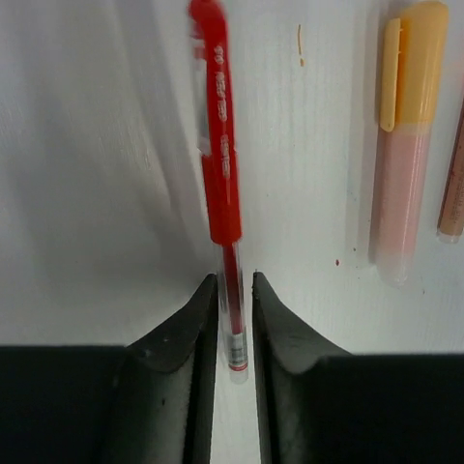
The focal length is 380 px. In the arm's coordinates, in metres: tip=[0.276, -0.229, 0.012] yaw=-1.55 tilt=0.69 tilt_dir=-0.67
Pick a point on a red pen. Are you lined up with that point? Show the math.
Red pen: pixel (209, 29)
Spot straight below the gripper: (233, 280)
Offset right in the picture: about -0.009 m
Offset up in the picture: about 0.087 m
Picture right, in the arm's axes = (cos(yaw), sin(yaw)) = (cos(-1.55), sin(-1.55)) = (0.021, -1.000)
Picture up, in the arm's axes = (-sin(yaw), cos(yaw)) = (1.000, 0.021)
Move = offset right * picture right + offset up * picture up = -0.009 * (0.021, -1.000) + 0.087 * (1.000, 0.021) = (0.087, 0.011) m
Goal = tip + move = (0.276, -0.229) + (0.087, 0.011) = (0.363, -0.218) m
Distance to move = sqrt(0.087^2 + 0.011^2) = 0.088 m
Lined up (within 0.02 m)? 0.088 >= 0.02, so no
